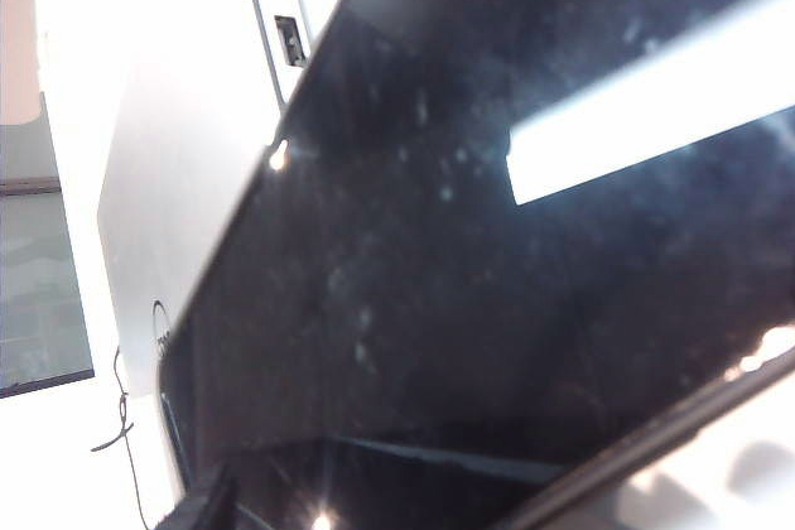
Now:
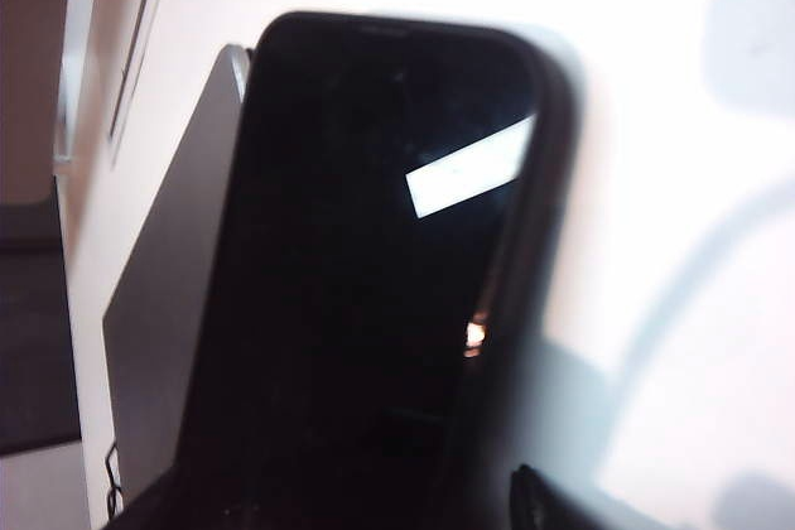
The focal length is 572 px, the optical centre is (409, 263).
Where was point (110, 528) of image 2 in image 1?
on the gripper
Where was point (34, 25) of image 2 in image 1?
out of view
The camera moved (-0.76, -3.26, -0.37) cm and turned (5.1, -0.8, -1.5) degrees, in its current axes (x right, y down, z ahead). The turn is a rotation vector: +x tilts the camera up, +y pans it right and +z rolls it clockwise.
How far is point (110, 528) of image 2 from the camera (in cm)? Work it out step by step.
In image 1: it moves with the camera, so can't triangulate
Depth by eye ≈ 8.1 cm
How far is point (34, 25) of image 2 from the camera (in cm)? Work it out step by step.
In image 1: out of view, so can't triangulate
Depth by eye ≈ 49.9 cm
